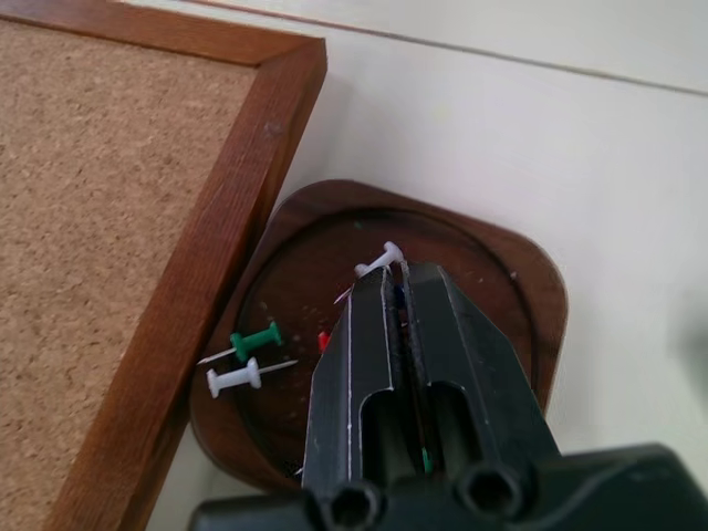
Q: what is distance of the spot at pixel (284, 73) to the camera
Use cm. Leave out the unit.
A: 15.3
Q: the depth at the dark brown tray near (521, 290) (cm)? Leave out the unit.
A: 12.9
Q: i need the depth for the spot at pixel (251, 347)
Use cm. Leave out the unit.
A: 11.8
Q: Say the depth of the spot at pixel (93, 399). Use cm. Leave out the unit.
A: 11.3
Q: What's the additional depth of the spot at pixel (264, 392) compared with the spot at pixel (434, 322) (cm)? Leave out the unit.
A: 4.5
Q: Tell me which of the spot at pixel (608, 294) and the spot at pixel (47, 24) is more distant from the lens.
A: spot at pixel (47, 24)
